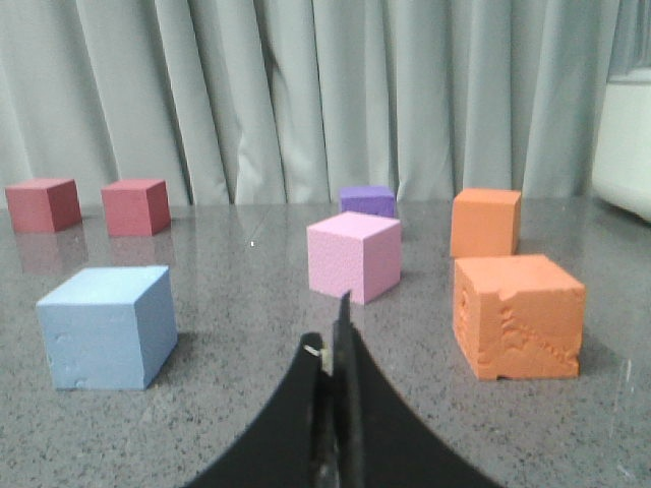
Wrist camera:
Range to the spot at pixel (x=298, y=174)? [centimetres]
77.0 cm
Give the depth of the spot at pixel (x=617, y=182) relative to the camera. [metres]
0.608 m
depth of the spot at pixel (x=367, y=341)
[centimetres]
36.5 cm
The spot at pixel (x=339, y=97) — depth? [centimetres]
72.3 cm
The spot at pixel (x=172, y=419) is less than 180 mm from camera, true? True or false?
false
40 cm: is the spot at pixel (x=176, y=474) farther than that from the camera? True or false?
false
